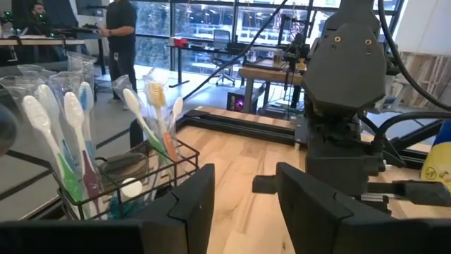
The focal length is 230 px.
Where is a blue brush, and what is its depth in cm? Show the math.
Position in the image: (85, 92)
Opposite edges: (85, 82), (88, 153)
Apparent span = √((88 - 85)² + (153 - 82)²) = 71 px
Real span ≈ 7.5 cm
Distance from the camera = focal length · real span / apparent span = 230 · 7.5 / 71 = 24.3 cm
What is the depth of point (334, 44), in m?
0.195
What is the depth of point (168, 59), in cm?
501.0
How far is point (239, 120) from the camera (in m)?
0.679
